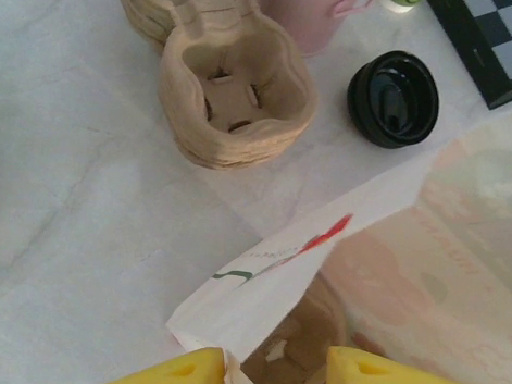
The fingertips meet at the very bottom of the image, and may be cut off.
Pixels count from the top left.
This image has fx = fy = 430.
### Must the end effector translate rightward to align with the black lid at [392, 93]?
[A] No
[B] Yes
B

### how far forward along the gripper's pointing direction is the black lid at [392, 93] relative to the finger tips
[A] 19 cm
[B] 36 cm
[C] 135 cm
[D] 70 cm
B

